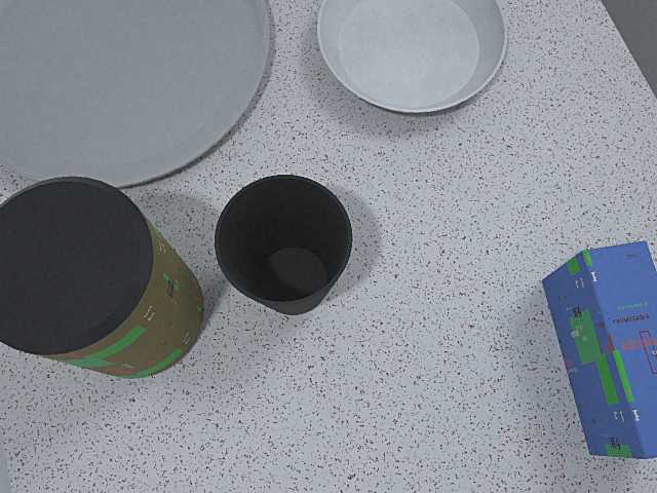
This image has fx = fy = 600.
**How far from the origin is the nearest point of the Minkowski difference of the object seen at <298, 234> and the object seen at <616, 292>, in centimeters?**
11.3

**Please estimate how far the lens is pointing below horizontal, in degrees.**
73

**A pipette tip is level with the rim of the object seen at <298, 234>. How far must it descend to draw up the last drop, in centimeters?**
7.5

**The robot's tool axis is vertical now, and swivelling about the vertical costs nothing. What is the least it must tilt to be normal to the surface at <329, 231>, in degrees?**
82

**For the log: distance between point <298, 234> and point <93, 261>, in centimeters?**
12.5

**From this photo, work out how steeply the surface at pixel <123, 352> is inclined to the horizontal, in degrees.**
90

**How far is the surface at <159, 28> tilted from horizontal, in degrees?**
0

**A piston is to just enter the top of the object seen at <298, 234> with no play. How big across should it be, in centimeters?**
5.9

